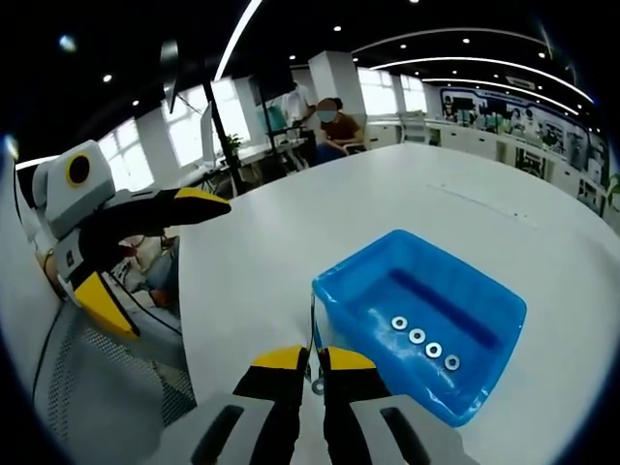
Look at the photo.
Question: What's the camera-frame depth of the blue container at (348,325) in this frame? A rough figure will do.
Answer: The camera is 14 centimetres from the blue container at (348,325).

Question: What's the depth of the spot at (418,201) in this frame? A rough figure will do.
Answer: The camera is 37 centimetres from the spot at (418,201).

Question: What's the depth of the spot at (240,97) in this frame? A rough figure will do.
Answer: The camera is 313 centimetres from the spot at (240,97).

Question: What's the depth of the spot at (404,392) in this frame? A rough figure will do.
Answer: The camera is 11 centimetres from the spot at (404,392).

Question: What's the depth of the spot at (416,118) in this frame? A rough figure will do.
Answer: The camera is 207 centimetres from the spot at (416,118).

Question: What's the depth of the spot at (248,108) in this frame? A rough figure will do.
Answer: The camera is 333 centimetres from the spot at (248,108).

